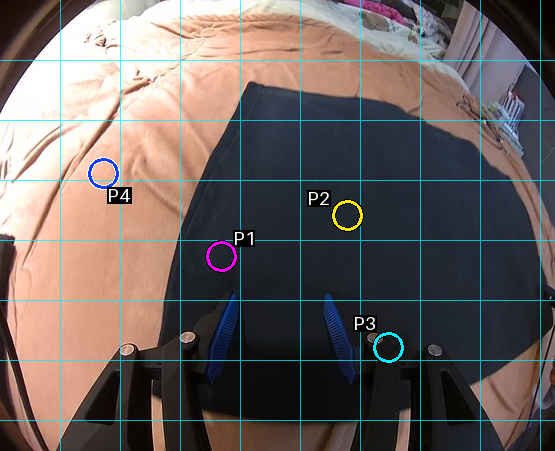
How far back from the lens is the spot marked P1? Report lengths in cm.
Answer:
13.2
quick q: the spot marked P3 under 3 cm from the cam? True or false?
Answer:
false
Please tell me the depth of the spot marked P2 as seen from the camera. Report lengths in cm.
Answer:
15.3
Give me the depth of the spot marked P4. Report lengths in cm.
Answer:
15.8
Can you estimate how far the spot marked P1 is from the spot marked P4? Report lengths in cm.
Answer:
16.6
